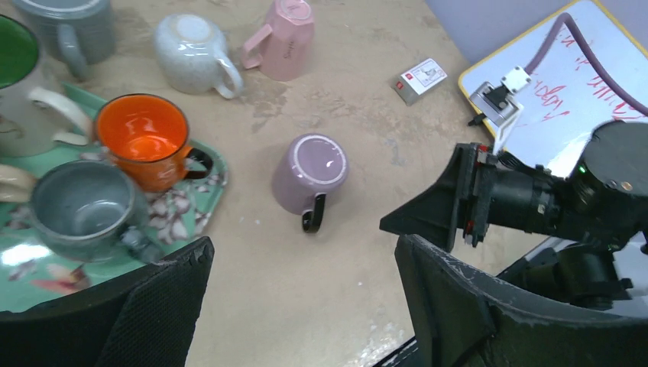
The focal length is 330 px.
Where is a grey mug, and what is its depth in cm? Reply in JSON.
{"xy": [89, 208], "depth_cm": 36.0}
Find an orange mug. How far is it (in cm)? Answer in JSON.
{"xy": [142, 126], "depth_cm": 38.8}
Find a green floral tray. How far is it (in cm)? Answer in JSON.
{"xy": [41, 277], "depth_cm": 33.0}
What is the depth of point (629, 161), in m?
0.213
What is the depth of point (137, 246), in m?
0.303
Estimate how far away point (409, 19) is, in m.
0.771
